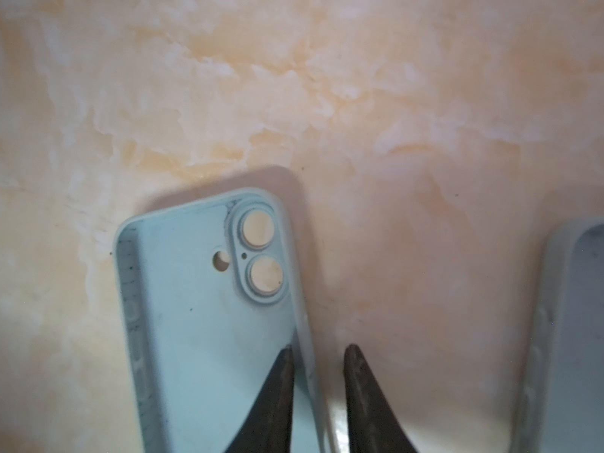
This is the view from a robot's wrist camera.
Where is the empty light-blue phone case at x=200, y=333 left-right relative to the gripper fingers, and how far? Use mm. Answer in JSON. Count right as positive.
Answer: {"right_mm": -47}
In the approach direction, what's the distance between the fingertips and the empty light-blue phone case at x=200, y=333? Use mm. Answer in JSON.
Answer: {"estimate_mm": 12}
